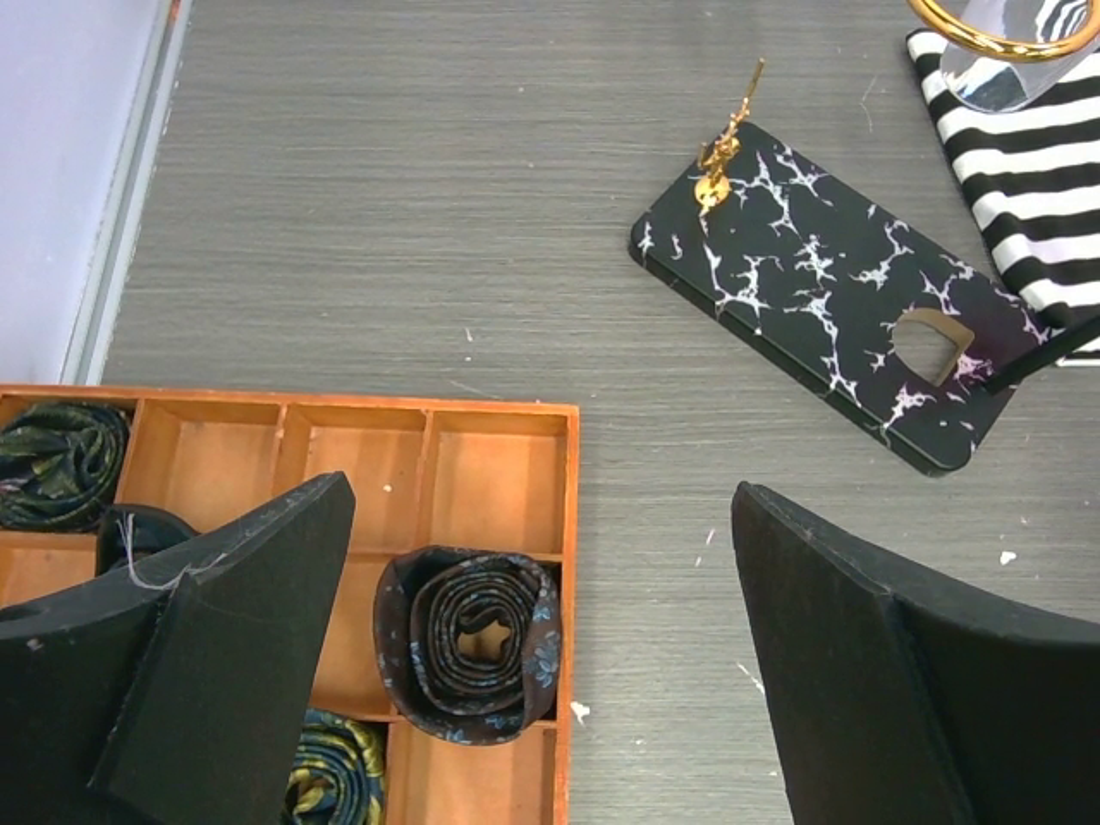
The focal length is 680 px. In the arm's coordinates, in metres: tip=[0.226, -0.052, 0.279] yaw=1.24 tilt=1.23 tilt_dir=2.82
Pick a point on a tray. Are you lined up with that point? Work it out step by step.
Tray: pixel (468, 473)
Going straight down, the gripper lands at: (542, 588)
Offset right in the picture ≈ -0.047 m
Offset up in the picture ≈ 0.076 m
Picture right, in the arm's axes = (cos(yaw), sin(yaw)) = (cos(1.24), sin(1.24)) = (0.325, 0.946)
Picture up, in the arm's axes = (-sin(yaw), cos(yaw)) = (-0.946, 0.325)
Move = offset right × picture right + offset up × picture up = -0.047 × (0.325, 0.946) + 0.076 × (-0.946, 0.325) = (-0.087, -0.020) m
Goal = tip + move = (0.226, -0.052) + (-0.087, -0.020) = (0.139, -0.072) m
Length of the move = √((-0.087)² + (-0.020)²) = 0.089 m
Lined up (within 0.02 m)? 0.089 ≥ 0.02, so no
